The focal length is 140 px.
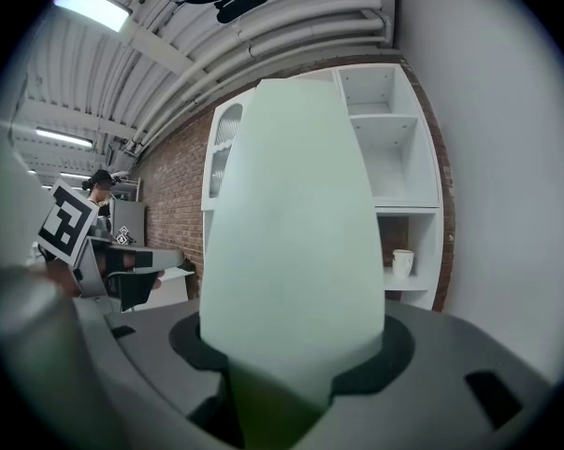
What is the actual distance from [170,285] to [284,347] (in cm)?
143.7

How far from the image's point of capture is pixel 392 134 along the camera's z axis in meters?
0.42

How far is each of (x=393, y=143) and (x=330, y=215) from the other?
0.72 m

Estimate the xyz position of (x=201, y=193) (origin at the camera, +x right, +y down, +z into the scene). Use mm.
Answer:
(-731, -282, 1176)

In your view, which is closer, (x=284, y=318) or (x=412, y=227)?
(x=284, y=318)

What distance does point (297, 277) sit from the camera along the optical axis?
52 millimetres

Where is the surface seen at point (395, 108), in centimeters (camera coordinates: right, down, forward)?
(52.5, -54.7, 43.0)

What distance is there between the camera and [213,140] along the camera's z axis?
2.158 ft

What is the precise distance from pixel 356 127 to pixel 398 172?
300 millimetres

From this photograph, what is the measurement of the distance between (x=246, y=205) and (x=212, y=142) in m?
0.83

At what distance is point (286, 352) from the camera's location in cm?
4.6

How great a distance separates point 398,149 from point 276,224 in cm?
79.5

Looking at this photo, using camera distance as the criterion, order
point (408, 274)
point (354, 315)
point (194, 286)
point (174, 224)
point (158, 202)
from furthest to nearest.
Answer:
point (158, 202) → point (174, 224) → point (194, 286) → point (408, 274) → point (354, 315)

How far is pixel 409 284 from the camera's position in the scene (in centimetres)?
35.1

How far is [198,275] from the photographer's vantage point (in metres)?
1.20

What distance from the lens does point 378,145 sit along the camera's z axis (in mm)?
516

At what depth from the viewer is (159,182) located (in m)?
1.63

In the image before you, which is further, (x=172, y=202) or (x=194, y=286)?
(x=172, y=202)

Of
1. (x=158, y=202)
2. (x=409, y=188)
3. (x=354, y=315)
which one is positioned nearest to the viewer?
(x=354, y=315)

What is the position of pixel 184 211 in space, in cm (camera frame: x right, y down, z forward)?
(-99.9, -13.6, 129.4)

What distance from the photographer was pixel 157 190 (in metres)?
1.64

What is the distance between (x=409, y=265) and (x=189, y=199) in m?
1.67

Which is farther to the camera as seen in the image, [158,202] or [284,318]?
[158,202]
